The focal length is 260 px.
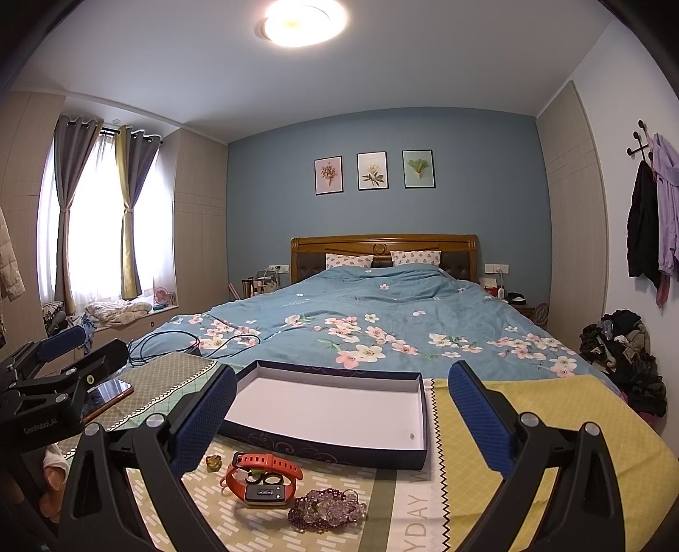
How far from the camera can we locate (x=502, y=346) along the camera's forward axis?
745 millimetres

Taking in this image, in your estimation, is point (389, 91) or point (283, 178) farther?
point (283, 178)

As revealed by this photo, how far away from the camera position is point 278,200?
2.654 m

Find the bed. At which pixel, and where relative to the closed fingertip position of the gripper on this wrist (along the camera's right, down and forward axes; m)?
(382, 314), offset (0.178, 0.052, 0.986)

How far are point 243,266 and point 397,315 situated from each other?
228.4cm

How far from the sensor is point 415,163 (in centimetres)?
220.3

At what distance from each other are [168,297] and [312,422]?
256.5 cm

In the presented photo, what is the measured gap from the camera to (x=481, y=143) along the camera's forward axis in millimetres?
1971

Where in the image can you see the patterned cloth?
[238,522]

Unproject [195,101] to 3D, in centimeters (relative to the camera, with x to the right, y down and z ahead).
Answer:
(-133.0, -176.2, 160.8)

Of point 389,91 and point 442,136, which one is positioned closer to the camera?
point 389,91

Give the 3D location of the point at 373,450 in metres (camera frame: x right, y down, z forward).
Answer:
(0.033, 0.160, 0.232)

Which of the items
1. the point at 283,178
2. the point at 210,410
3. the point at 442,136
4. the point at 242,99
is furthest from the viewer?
the point at 283,178

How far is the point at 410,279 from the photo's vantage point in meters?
1.923

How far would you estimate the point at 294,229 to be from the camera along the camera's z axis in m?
2.651

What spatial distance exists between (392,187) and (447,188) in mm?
531

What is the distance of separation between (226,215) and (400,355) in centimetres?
291.0

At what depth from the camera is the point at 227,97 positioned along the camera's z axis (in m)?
1.700

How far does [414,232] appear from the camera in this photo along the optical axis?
231.8 cm
